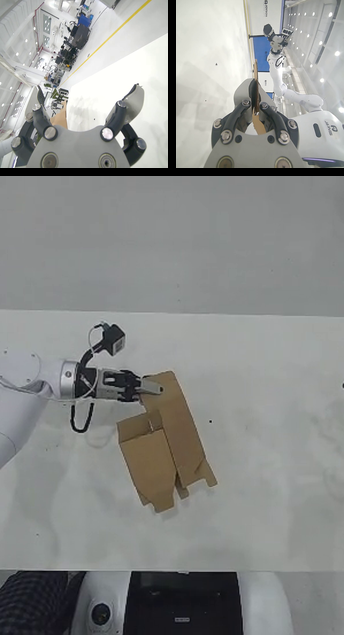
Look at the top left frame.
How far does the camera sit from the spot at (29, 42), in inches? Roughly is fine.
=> Somewhere near 226 inches.
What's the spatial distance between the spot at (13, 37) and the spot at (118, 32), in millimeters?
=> 5567 millimeters
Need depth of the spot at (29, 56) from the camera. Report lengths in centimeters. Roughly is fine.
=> Maybe 618 centimeters.
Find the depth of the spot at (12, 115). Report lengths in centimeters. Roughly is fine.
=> Roughly 553 centimeters.
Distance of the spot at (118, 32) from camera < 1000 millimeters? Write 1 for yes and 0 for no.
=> 0
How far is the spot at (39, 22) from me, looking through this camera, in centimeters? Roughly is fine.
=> Roughly 544 centimeters from the viewpoint.
